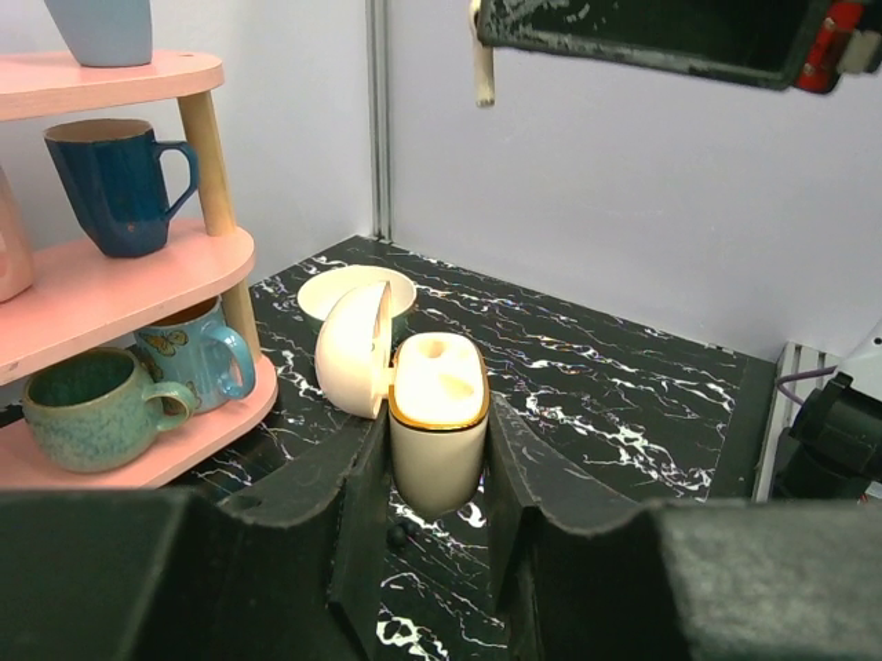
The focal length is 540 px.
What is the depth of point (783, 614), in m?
0.030
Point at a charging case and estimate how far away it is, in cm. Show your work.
Position in the image: (433, 384)
Opposite edges: (344, 296), (479, 475)
Size in pixels = sqrt((479 - 344)^2 + (475 - 296)^2) = 224 px
Physical size: about 5.0 cm
Depth = focal length * physical size / size in pixels = 540 * 5.0 / 224 = 12.1 cm
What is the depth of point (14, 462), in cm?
50.3
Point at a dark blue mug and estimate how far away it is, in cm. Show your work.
Position in the image: (105, 159)
Opposite edges: (70, 203), (195, 151)
Size in pixels = sqrt((195 - 70)^2 + (203 - 151)^2) = 135 px
Physical size: about 11.5 cm
Depth = focal length * physical size / size in pixels = 540 * 11.5 / 135 = 46.0 cm
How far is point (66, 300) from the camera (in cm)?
43.8
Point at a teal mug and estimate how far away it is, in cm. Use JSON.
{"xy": [93, 406], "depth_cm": 45.5}
